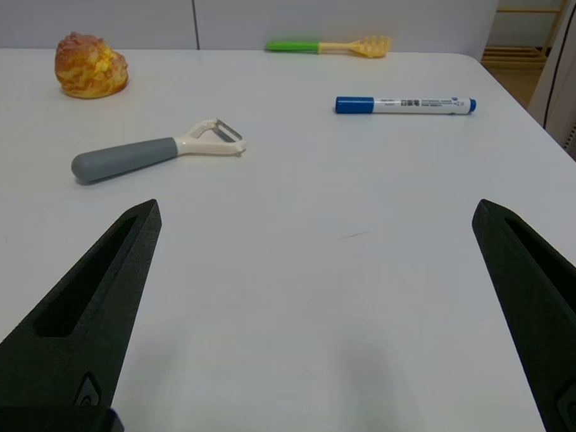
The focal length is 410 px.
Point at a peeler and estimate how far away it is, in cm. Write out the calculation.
Pixel: (100, 163)
Opposite edges: (72, 165), (239, 134)
Size in the image = √((239 - 72)² + (165 - 134)²) = 170 px
Physical size ≈ 14.5 cm
Distance from the camera = focal length · physical size / size in the image = 410 · 14.5 / 170 = 35.0 cm
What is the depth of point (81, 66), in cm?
43.7
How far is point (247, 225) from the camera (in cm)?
29.7
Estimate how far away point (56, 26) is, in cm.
58.2
